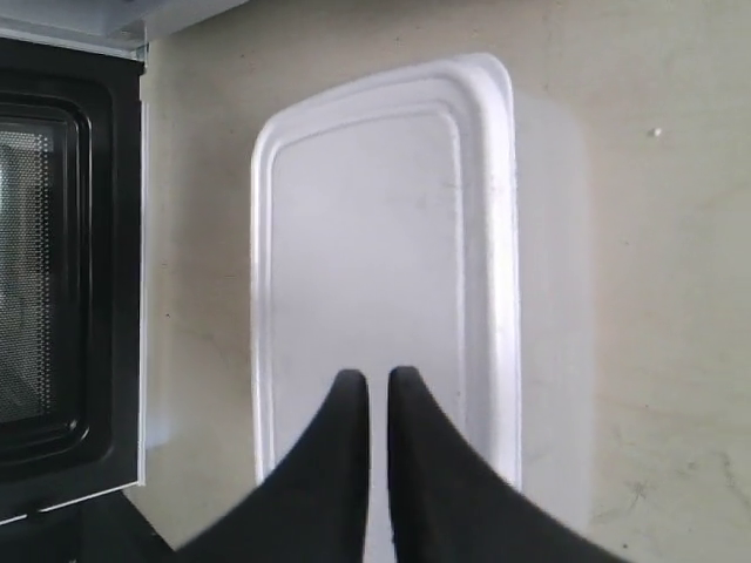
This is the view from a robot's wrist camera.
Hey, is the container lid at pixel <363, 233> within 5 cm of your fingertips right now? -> No.
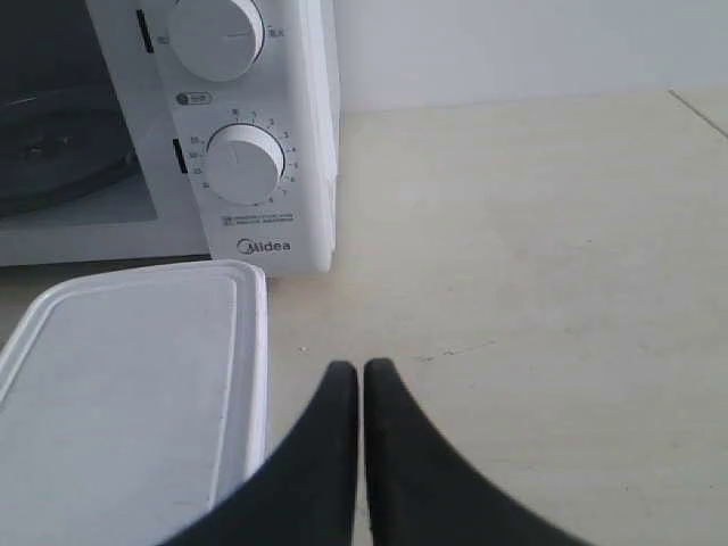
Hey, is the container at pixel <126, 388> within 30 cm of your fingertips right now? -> Yes.
